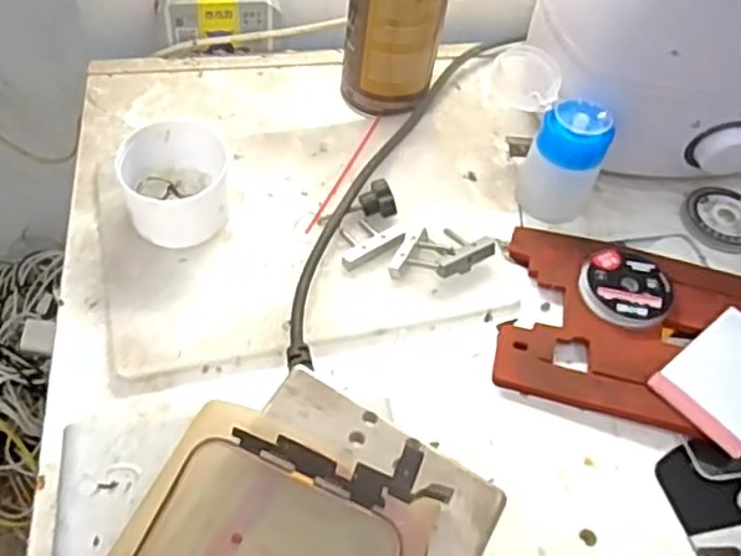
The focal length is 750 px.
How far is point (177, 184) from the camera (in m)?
0.44
